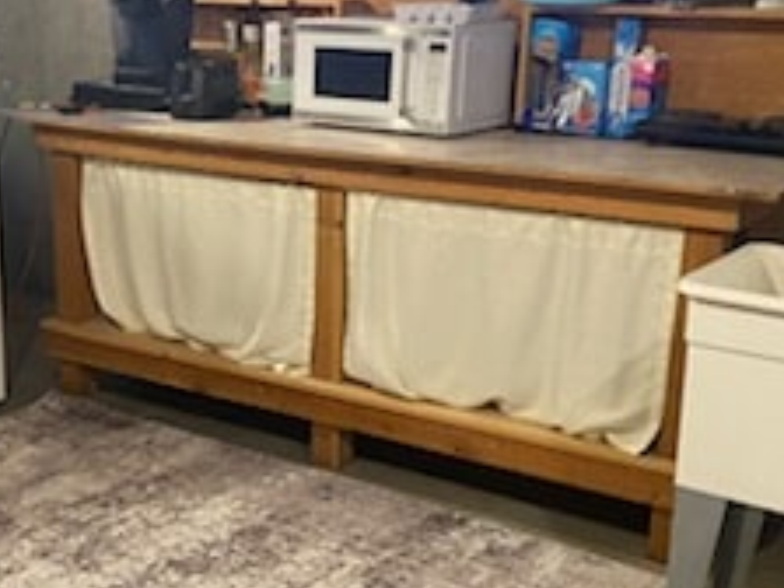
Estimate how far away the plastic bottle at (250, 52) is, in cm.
412.9
